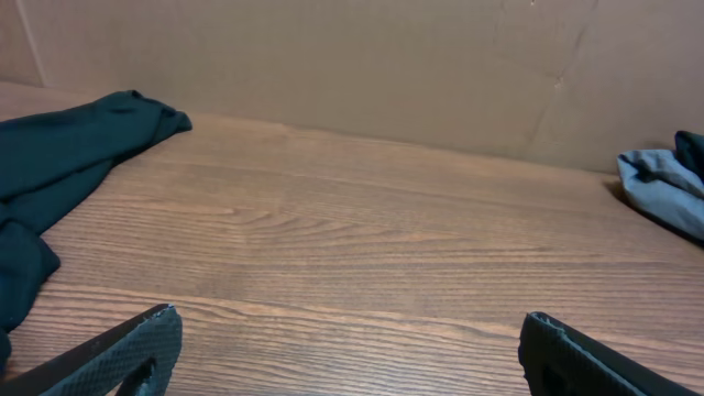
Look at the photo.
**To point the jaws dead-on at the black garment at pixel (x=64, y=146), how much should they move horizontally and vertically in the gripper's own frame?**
left by 31.1 centimeters / down by 4.5 centimeters

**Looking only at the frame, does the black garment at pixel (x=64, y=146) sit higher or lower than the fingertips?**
higher

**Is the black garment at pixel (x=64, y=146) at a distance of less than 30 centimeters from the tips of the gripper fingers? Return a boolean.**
false

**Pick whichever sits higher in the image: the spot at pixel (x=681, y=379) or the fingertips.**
the fingertips

